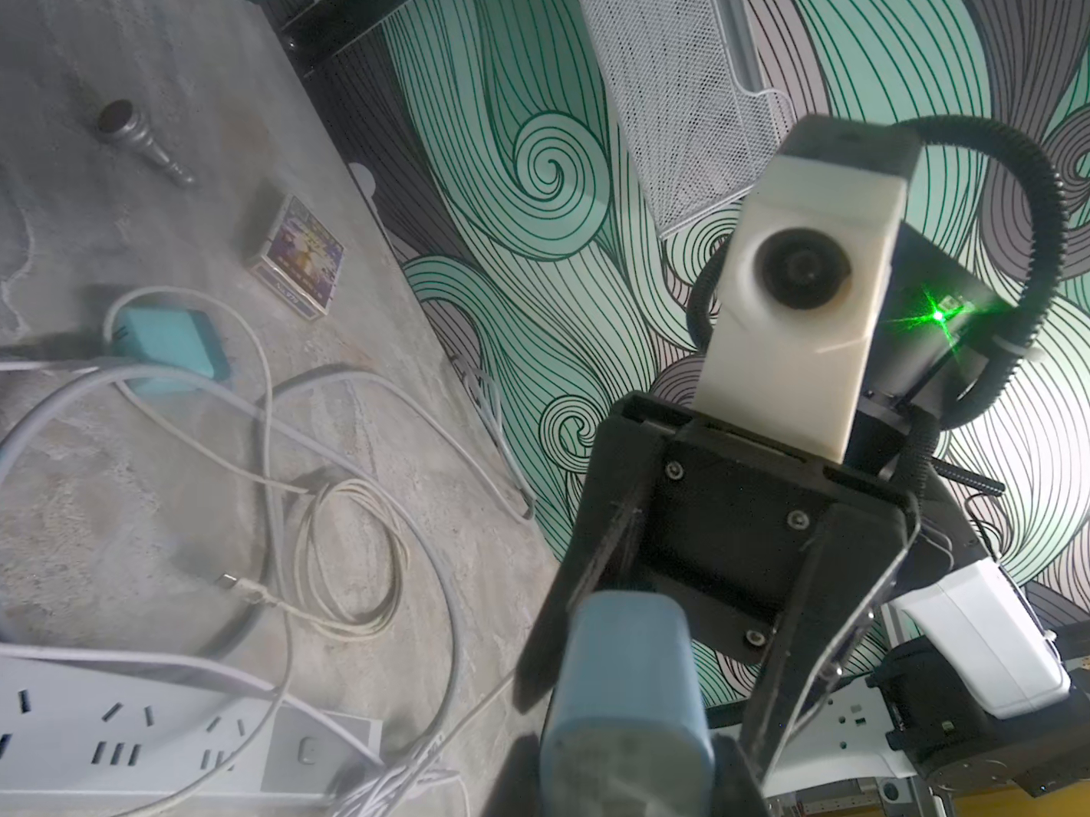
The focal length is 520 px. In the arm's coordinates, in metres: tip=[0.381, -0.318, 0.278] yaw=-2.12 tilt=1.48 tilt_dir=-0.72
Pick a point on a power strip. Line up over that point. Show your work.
Power strip: pixel (9, 732)
Spot straight below the gripper: (616, 754)
Gap right in the picture: about -0.022 m
Gap up in the picture: about 0.050 m
Picture right, in the arm's axes = (cos(yaw), sin(yaw)) = (cos(-2.12), sin(-2.12)) = (-0.522, -0.853)
Picture up, in the arm's axes = (-sin(yaw), cos(yaw)) = (0.853, -0.522)
Move = gap right * picture right + gap up * picture up = -0.022 * (-0.522, -0.853) + 0.050 * (0.853, -0.522) = (0.054, -0.007) m
Target = tip + move = (0.381, -0.318) + (0.054, -0.007) = (0.435, -0.325) m
Distance to move = sqrt(0.054^2 + (-0.007)^2) = 0.054 m
Lined up already (within 0.02 m)? 0.054 >= 0.02, so no
